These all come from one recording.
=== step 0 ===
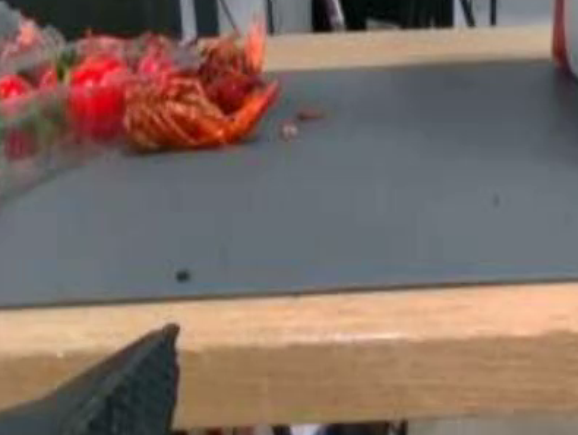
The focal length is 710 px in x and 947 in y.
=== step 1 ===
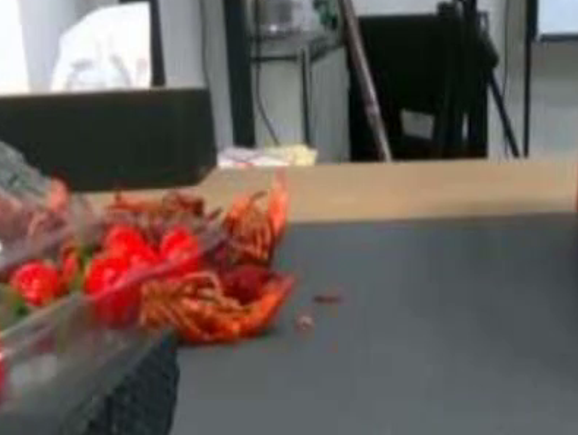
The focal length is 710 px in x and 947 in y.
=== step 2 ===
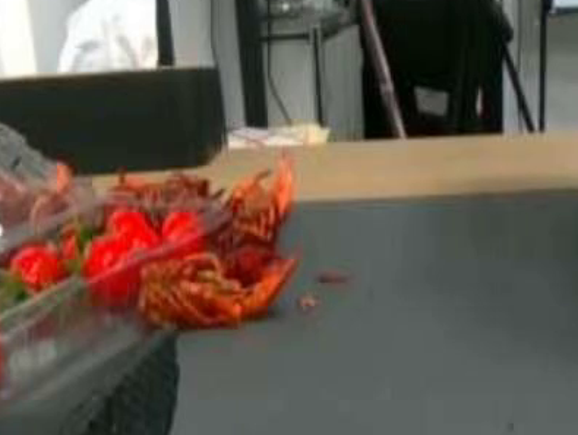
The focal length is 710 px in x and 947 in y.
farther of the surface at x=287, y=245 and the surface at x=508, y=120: surface at x=508, y=120
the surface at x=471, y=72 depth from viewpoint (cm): 229.9
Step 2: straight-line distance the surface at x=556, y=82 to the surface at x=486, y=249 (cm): 245.7
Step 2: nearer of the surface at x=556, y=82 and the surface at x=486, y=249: surface at x=486, y=249
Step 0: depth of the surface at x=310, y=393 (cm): 21.7
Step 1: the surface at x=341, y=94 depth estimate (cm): 277.8
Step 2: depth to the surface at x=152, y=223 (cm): 45.5
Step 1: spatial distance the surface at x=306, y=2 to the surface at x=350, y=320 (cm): 261.0
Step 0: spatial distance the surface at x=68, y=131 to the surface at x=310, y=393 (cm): 23.3
